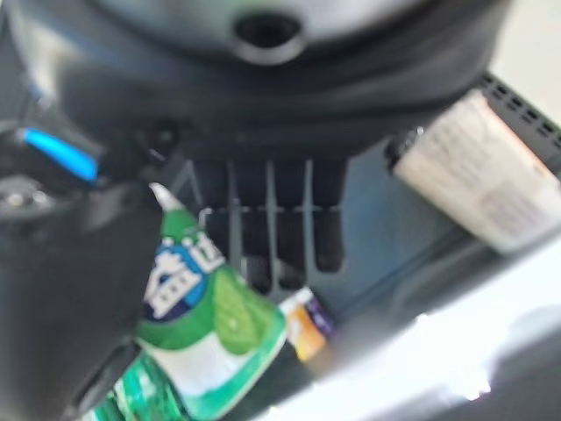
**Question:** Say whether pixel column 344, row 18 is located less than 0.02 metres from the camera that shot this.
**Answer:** nope

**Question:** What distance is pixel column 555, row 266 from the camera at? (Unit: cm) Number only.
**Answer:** 13.3

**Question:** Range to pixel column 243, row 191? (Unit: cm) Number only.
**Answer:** 11.7

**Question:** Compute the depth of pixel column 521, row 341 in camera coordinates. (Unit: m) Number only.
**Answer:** 0.128

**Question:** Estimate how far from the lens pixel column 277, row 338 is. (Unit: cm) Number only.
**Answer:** 9.1

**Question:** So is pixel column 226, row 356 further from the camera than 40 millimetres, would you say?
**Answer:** yep

